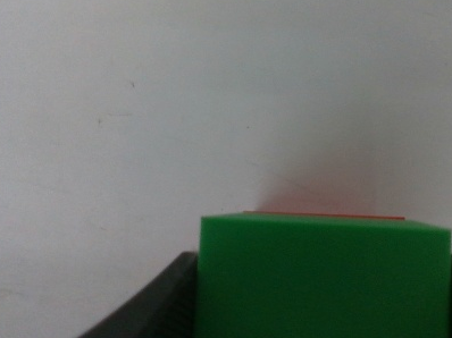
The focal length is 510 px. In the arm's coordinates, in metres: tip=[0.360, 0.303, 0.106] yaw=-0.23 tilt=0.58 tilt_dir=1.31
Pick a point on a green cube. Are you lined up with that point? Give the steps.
Green cube: at (324, 288)
Where the gripper would land: (316, 294)
Offset right in the picture ≈ 0.001 m
Offset up in the picture ≈ 0.002 m
Picture right, in the arm's axes = (cos(yaw), sin(yaw)) = (cos(-0.23), sin(-0.23)) = (0.974, -0.228)
Picture up, in the arm's axes = (-sin(yaw), cos(yaw)) = (0.228, 0.974)
Move = offset right · picture right + offset up · picture up = 0.001 · (0.974, -0.228) + 0.002 · (0.228, 0.974) = (0.001, 0.002) m
Target = tip + move = (0.360, 0.303) + (0.001, 0.002) = (0.361, 0.305) m
Distance to move = √(0.001² + 0.002²) = 0.002 m
Lined up (within 0.02 m)? 0.002 < 0.02, so yes
